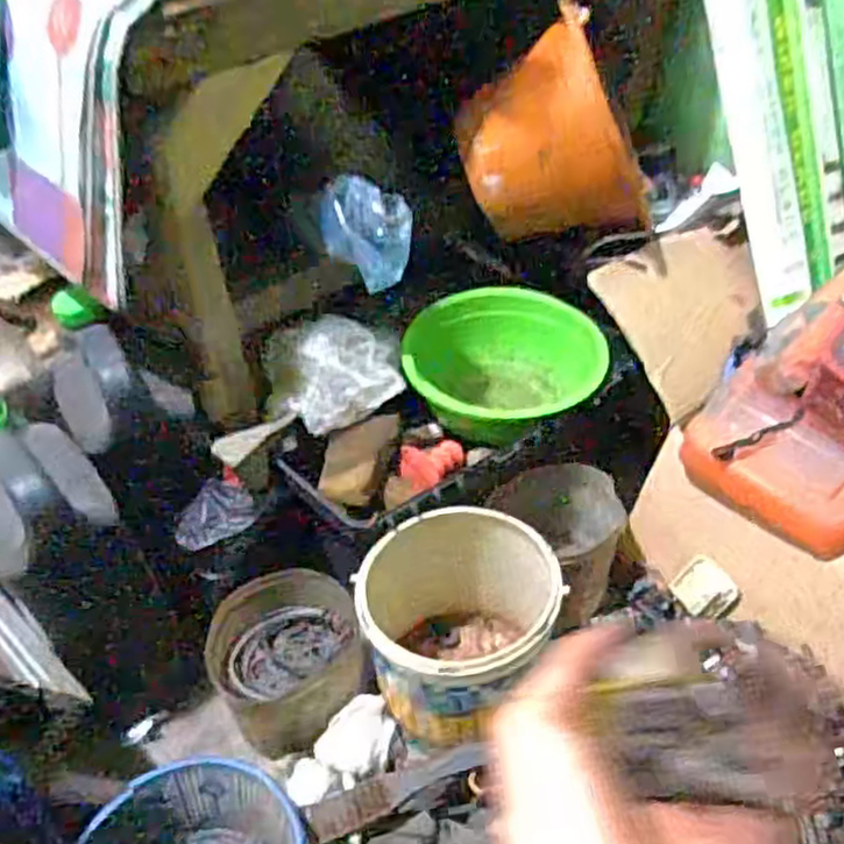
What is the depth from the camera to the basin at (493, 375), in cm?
96.1
